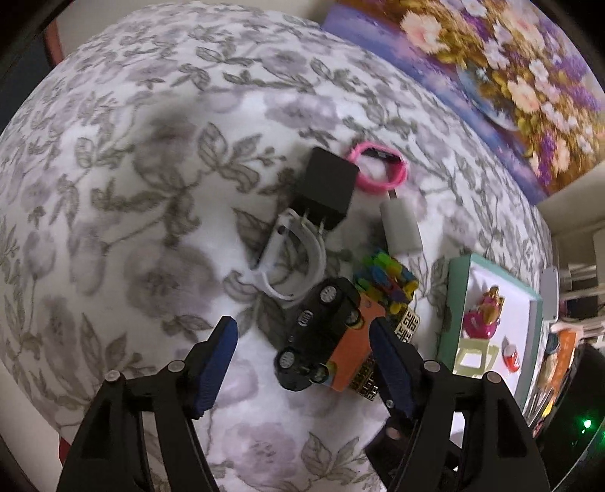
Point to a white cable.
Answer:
[299, 261]

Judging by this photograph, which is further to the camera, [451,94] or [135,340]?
[451,94]

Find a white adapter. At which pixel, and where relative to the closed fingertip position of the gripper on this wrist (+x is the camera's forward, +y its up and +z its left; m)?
(401, 227), offset (0.027, 0.058, -0.073)

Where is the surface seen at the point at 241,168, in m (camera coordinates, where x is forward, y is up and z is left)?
(0.171, 0.072, 0.048)

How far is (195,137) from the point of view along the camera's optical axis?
0.165 meters

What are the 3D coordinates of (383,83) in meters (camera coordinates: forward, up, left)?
(0.244, 0.251, -0.117)

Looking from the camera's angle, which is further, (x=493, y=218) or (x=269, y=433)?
(x=493, y=218)

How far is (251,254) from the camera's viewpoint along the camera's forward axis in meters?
0.162

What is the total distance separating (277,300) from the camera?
16.1 centimetres

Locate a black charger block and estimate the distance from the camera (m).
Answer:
(327, 189), 0.150 m

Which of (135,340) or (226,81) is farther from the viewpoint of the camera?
(226,81)

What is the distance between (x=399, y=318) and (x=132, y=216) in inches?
8.82

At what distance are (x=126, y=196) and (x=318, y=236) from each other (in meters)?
0.156

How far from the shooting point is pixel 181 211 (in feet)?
0.503

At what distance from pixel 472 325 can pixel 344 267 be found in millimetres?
150

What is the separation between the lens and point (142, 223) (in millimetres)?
143

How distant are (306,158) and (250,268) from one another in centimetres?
10.5

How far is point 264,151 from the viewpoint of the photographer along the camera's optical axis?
17.9 cm

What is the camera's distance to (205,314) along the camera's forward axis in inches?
5.76

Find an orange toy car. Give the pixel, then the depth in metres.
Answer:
(321, 341), 0.128 metres

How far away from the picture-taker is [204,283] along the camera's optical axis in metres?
0.150
